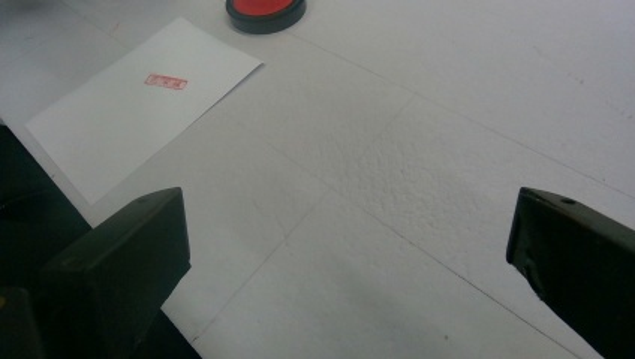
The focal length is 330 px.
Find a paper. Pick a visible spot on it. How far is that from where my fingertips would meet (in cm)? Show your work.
Where the fingertips would meet: pixel (342, 198), depth ≈ 11.2 cm
Paper: pixel (102, 130), depth ≈ 23.2 cm
Forward = object depth − fingertip depth = 23.2 − 11.2 = 12.0 cm
Right of the fingertips ≈ -16.2 cm
Down from the fingertips ≈ -4.1 cm
Distance = √(forward² + right² + down²) = √(12.0² + (-16.2)² + (-4.1)²) = 20.6 cm
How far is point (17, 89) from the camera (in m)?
0.263
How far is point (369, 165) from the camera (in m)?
0.196
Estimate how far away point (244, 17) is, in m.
0.263
